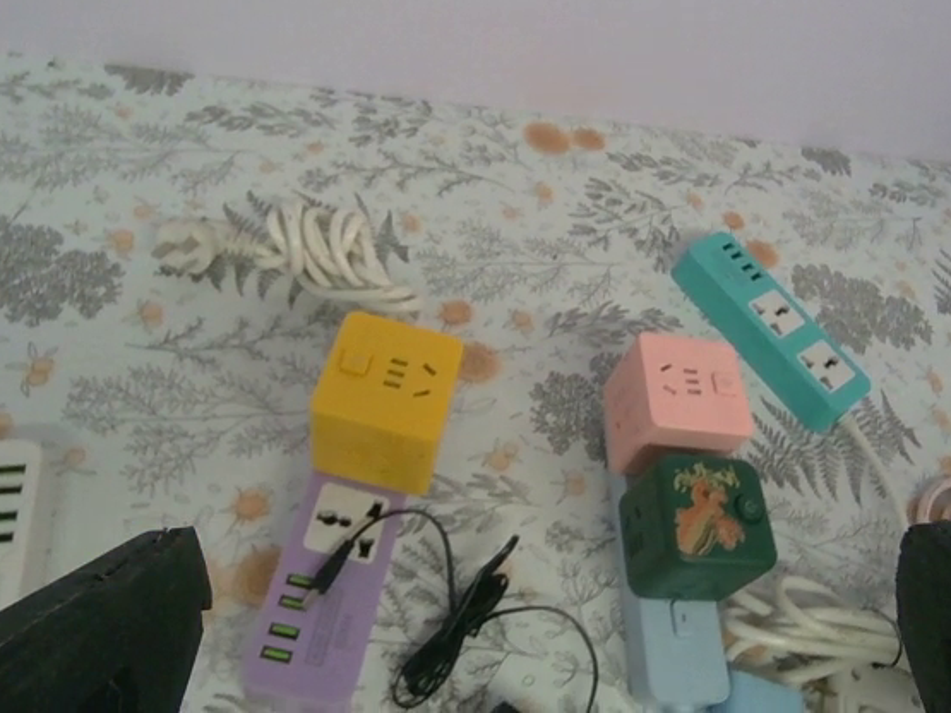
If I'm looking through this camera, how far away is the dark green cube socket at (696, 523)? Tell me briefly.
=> 34.5 cm.
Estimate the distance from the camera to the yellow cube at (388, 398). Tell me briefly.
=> 33.4 cm, roughly.
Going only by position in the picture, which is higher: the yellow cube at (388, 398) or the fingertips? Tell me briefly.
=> In the picture, the yellow cube at (388, 398) appears higher than the fingertips.
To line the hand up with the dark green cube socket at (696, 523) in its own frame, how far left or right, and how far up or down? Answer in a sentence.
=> It's 7.2 cm to the right and 16.9 cm down in the gripper's frame.
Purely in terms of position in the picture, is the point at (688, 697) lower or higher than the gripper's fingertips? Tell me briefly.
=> The point at (688, 697) is lower in the picture.
